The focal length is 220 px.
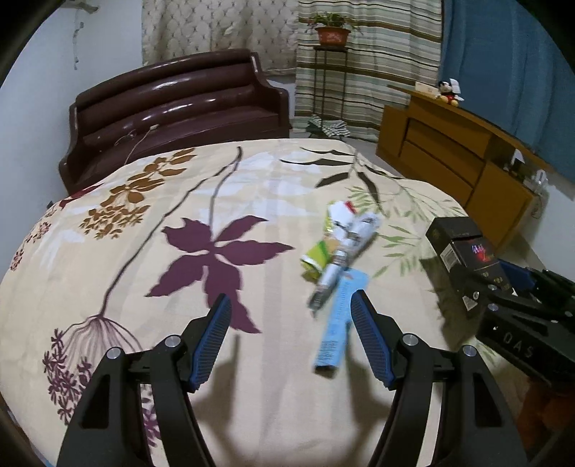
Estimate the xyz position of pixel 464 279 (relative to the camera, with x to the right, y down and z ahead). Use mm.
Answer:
(125, 27, 121)

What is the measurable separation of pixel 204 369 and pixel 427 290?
0.179 meters

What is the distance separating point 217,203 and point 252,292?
0.125m

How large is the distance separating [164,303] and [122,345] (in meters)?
0.053

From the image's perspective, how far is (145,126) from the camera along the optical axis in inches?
53.28

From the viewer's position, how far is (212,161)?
357 mm

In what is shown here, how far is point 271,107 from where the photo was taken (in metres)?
1.622

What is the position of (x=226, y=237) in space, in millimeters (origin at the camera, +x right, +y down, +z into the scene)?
(-60, -4, 201)

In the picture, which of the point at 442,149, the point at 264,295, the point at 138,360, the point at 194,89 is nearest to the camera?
the point at 138,360

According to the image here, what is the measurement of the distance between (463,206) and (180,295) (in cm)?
147.7

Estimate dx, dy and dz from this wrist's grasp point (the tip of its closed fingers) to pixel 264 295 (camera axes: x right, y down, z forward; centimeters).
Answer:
(-2.0, 0.5, 3.0)

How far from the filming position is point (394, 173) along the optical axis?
1548 millimetres

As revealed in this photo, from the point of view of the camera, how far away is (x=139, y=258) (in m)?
0.180

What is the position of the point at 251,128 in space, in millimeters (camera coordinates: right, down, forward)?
(-306, -874, 1527)

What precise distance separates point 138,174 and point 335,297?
0.413 metres

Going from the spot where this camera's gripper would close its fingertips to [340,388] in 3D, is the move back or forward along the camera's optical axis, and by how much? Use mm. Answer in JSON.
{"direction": "back", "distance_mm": 18}

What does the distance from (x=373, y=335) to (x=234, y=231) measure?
16.4 centimetres

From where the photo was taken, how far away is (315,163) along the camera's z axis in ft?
1.119

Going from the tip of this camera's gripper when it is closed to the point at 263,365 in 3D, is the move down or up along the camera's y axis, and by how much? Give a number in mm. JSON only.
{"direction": "down", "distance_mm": 44}

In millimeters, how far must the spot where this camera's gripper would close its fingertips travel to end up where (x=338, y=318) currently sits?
35

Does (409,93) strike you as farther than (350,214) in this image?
Yes

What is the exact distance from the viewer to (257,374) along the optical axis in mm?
119

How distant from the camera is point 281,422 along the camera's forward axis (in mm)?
97

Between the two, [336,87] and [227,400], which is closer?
[227,400]

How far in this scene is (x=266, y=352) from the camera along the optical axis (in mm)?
130

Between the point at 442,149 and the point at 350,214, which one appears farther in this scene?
the point at 442,149

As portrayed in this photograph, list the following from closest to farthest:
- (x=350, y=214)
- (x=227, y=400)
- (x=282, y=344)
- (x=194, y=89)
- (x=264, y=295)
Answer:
(x=227, y=400) → (x=282, y=344) → (x=264, y=295) → (x=350, y=214) → (x=194, y=89)
